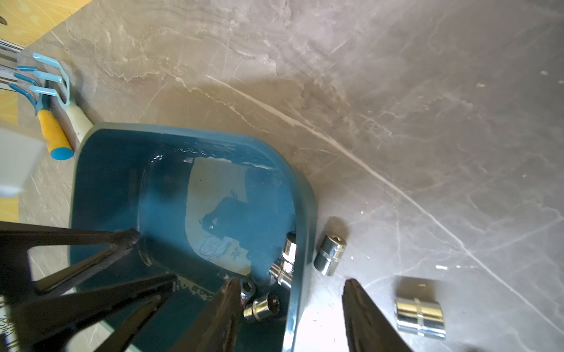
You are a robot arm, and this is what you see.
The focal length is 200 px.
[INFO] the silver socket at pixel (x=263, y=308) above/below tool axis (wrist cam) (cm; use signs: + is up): -8.3
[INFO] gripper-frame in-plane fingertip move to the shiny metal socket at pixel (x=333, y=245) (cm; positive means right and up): 3.5, -2.0
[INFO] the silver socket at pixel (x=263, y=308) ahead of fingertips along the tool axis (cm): 4.3
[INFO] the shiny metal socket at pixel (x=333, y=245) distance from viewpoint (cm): 14.7
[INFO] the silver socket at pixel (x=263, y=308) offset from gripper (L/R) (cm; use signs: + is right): -2.0
